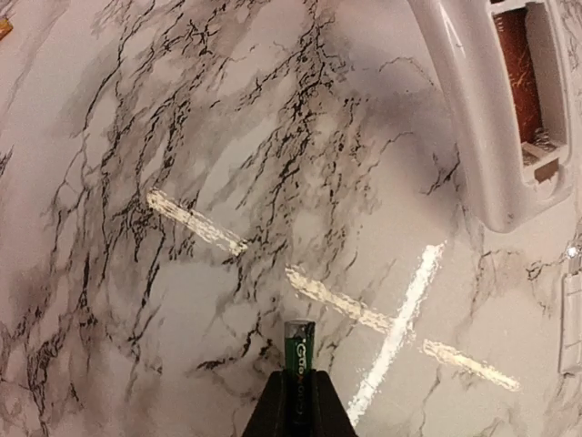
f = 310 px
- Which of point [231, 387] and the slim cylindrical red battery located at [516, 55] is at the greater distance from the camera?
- Point [231, 387]
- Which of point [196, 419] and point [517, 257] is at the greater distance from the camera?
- Point [517, 257]
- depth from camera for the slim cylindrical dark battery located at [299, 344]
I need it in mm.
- 87mm
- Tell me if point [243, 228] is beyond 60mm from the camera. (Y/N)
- Y
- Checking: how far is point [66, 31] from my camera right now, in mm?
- 112mm
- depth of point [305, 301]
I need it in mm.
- 107mm
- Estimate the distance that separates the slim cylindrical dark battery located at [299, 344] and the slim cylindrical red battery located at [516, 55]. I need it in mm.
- 110mm
